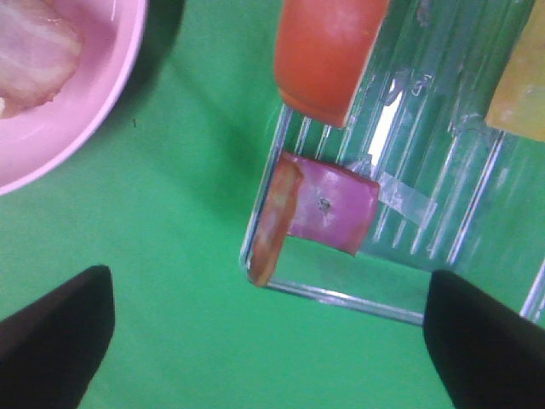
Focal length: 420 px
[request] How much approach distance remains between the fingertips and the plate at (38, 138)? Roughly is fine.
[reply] Estimated 10 centimetres.
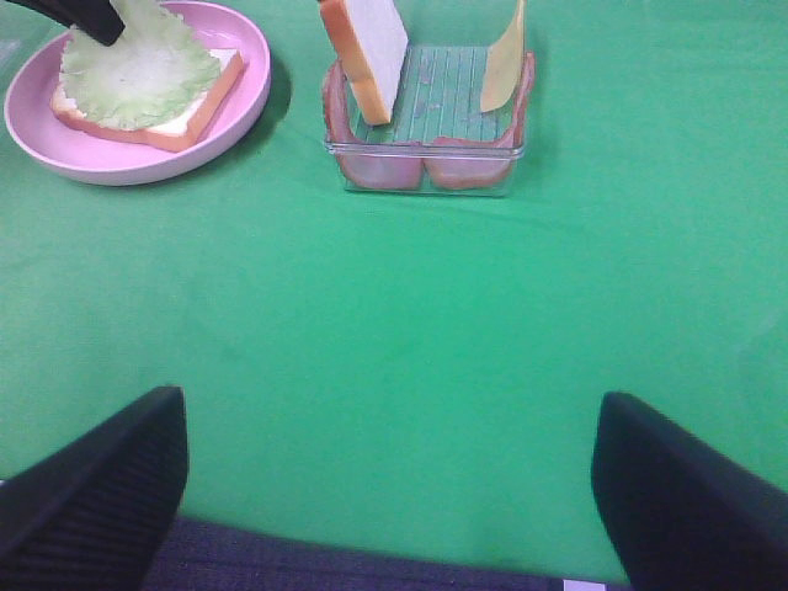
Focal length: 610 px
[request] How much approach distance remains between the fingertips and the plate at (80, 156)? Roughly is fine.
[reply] Estimated 38 centimetres.
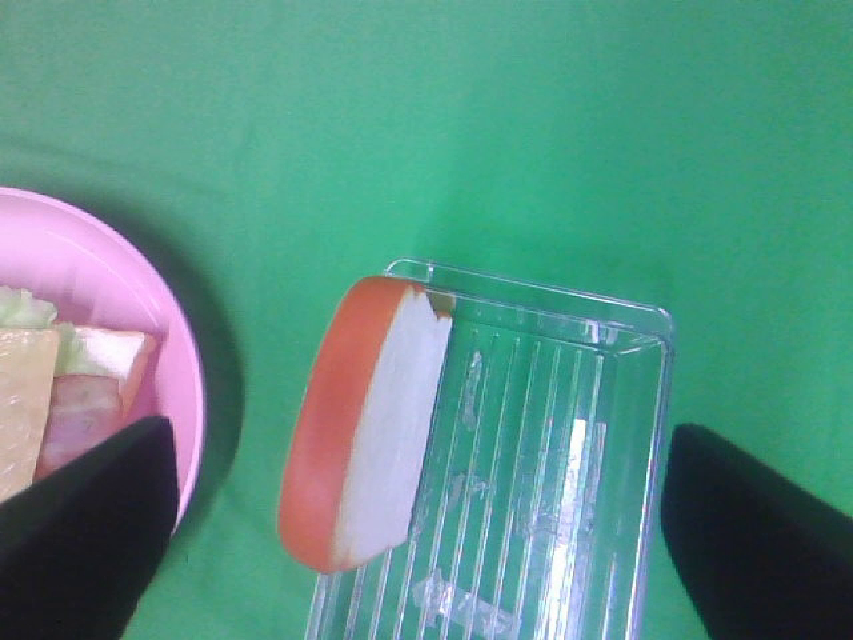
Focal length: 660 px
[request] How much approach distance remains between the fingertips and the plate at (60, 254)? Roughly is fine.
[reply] Estimated 21 centimetres.
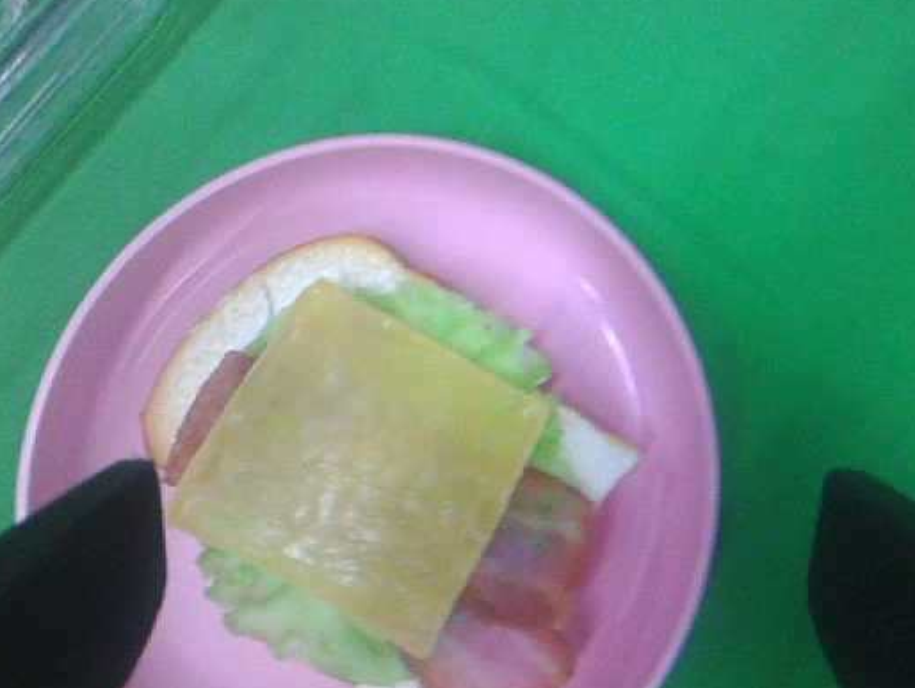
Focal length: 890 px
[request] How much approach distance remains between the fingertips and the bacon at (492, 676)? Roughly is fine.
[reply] Estimated 10 centimetres.
